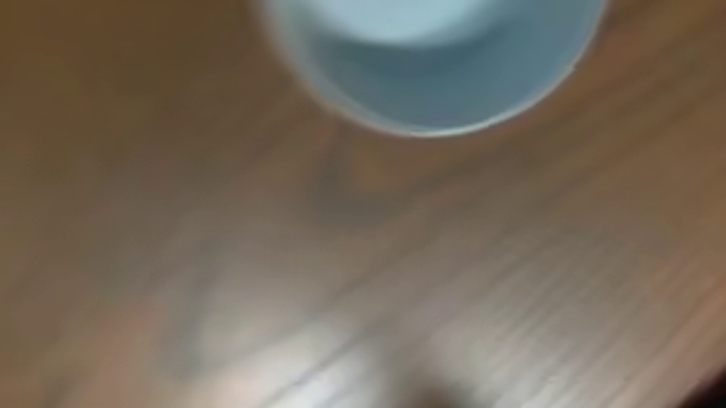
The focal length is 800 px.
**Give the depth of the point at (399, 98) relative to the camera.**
31.4 centimeters

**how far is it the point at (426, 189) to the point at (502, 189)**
3.2 centimeters

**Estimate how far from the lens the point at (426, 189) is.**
33.3 centimeters

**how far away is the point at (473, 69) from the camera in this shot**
32.0 centimeters

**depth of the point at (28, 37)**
30.3 centimeters

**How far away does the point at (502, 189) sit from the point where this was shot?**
33.7 centimeters

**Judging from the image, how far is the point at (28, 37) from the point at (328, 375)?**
18.7 centimeters

